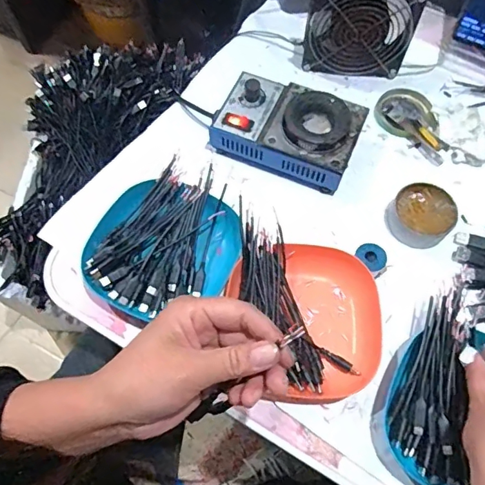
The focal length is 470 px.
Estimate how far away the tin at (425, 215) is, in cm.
49.0
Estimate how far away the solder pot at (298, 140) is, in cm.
51.9
